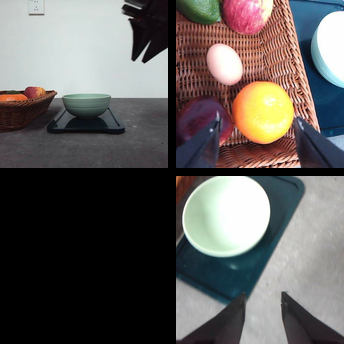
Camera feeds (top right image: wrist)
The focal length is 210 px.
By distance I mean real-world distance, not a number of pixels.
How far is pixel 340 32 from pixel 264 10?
0.183 metres

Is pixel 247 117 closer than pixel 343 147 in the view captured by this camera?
Yes

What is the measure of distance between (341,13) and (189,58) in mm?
266

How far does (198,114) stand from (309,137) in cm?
14.8

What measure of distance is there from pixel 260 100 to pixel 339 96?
0.194 metres

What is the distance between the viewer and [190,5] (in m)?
0.271

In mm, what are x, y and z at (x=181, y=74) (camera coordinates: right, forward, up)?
(-106, 284, 13)

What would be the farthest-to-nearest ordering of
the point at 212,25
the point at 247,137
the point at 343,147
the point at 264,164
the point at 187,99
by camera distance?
the point at 343,147 → the point at 212,25 → the point at 187,99 → the point at 247,137 → the point at 264,164

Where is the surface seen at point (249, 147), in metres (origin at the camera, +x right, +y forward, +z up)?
(-0.014, 0.281, -0.082)

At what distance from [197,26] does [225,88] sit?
0.344ft

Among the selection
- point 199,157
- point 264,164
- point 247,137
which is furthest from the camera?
point 247,137

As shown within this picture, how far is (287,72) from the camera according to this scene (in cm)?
30.5

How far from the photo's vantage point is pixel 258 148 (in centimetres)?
27.8

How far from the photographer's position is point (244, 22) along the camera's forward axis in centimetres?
28.9

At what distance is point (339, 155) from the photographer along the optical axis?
8.6 cm

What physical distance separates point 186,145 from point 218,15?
0.773 feet

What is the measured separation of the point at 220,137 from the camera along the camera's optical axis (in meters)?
0.228

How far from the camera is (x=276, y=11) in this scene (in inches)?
12.81

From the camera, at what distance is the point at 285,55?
0.310 metres

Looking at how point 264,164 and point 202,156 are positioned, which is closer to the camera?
point 202,156

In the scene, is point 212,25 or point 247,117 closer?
point 247,117

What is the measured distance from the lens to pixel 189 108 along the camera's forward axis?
8.83 inches

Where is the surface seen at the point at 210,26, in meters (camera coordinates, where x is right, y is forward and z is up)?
(-0.076, 0.320, 0.088)
